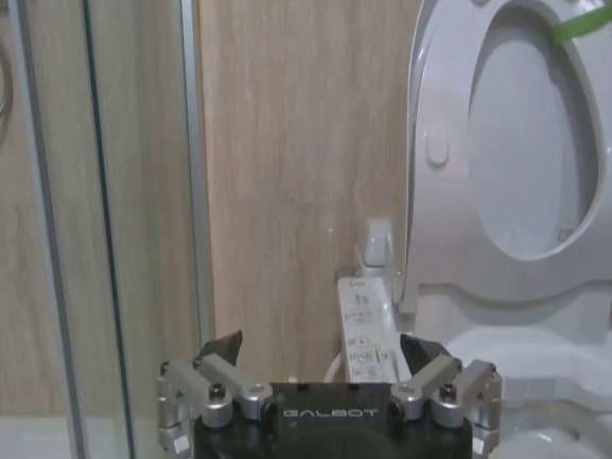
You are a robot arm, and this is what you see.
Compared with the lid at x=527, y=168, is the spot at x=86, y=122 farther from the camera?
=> no
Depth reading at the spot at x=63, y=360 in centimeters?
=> The depth is 41.5 centimeters.
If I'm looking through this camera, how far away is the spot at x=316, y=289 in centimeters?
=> About 86.6 centimeters.
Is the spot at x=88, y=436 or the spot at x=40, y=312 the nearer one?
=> Looks like the spot at x=88, y=436.
